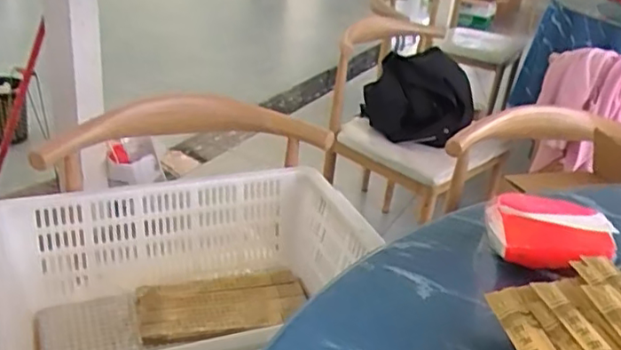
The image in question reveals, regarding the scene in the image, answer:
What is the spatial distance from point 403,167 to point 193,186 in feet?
2.42

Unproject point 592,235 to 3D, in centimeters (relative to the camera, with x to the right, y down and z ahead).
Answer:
(28.0, 6.0, 61.1)

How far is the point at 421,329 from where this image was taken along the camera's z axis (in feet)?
1.81

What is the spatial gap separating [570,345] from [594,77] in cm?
124.0

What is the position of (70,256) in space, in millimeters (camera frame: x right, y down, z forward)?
(-397, 134, 1018)

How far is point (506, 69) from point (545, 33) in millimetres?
479

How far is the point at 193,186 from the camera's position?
3.382 feet

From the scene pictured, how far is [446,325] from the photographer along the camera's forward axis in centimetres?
56.0

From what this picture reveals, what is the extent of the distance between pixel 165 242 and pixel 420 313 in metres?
0.61

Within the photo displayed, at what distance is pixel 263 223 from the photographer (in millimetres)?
1116

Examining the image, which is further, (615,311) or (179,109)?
(179,109)

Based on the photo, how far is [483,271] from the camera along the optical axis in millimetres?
710

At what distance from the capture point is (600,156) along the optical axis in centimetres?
120.7

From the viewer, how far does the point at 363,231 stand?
3.749 ft

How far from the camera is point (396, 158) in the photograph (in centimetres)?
164.0

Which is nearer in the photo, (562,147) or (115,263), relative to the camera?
(115,263)

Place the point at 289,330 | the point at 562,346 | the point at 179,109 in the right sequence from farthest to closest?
the point at 179,109 → the point at 289,330 → the point at 562,346

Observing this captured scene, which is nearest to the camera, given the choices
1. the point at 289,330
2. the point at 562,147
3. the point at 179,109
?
the point at 289,330

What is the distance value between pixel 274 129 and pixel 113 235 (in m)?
0.33

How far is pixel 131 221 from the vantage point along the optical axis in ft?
3.38

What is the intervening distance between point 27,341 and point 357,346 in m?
0.66

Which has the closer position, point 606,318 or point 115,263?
point 606,318

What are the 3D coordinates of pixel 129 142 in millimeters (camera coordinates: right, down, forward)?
(-613, -110, 2087)
